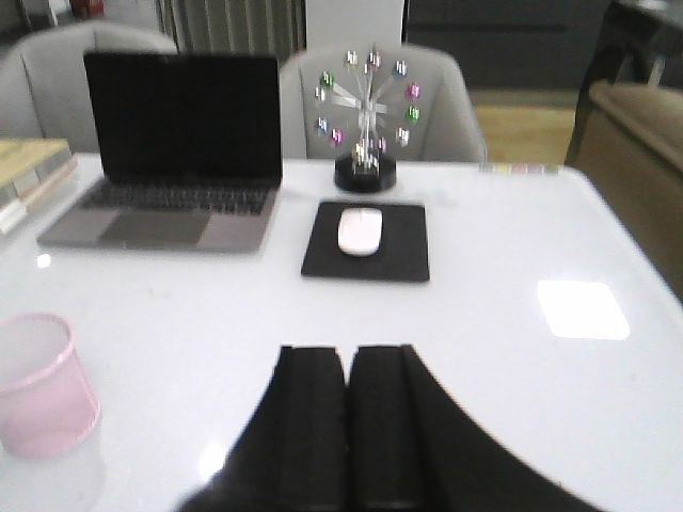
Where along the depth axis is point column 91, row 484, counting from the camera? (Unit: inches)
17.1 in
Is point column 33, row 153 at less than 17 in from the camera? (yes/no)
no
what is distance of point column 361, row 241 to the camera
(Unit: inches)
27.1 in
